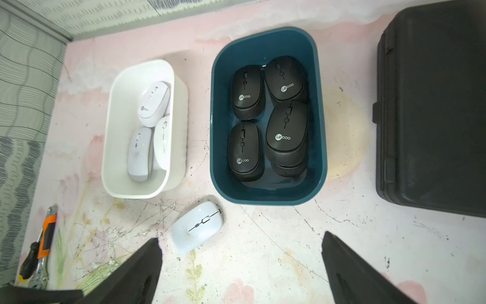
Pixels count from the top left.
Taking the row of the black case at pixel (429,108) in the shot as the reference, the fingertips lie below it.
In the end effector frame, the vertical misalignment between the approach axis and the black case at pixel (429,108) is 4 centimeters up.
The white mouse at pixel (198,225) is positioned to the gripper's left.
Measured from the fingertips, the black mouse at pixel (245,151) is 19 centimeters away.
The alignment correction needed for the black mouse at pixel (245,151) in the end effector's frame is 1 centimeter right and 4 centimeters down.
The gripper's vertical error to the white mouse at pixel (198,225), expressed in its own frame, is 16 centimeters down.
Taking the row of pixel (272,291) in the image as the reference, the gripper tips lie above it.
